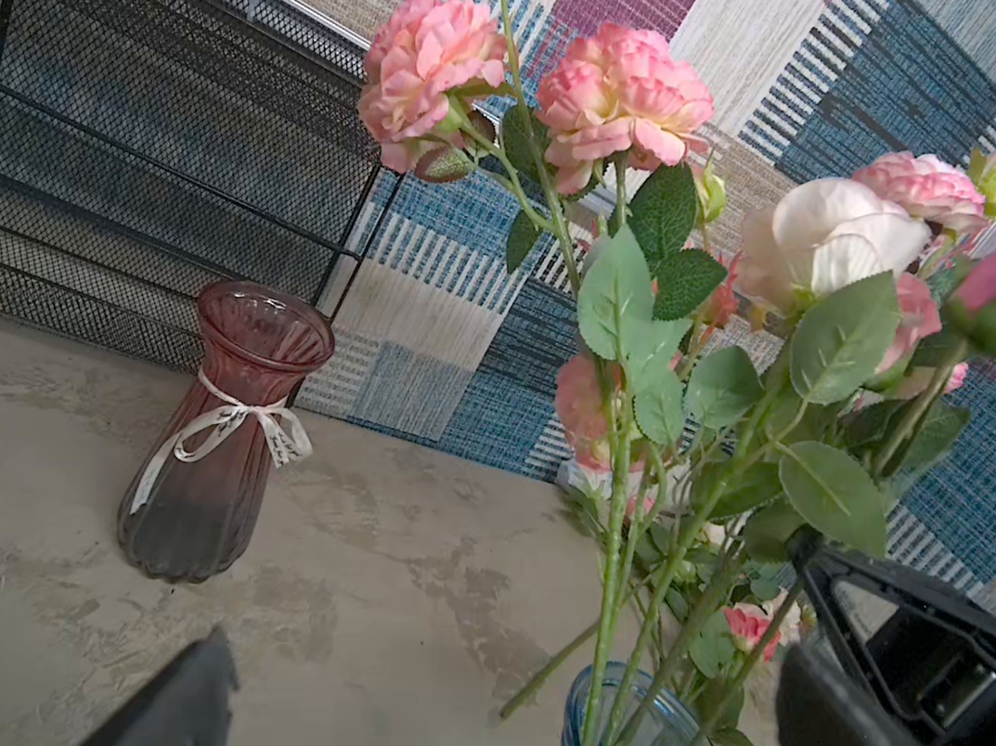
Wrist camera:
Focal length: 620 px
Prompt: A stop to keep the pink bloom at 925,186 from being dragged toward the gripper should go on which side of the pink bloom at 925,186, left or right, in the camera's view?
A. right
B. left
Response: B.

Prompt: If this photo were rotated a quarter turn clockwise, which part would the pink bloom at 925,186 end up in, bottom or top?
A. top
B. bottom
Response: B.

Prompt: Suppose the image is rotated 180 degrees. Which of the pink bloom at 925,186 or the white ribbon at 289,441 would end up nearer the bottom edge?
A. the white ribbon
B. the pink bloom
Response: B.

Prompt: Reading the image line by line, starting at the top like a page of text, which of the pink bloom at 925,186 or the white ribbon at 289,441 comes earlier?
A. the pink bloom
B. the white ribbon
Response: A.

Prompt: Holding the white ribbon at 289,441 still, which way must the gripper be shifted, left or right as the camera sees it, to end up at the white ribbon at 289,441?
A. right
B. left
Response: B.

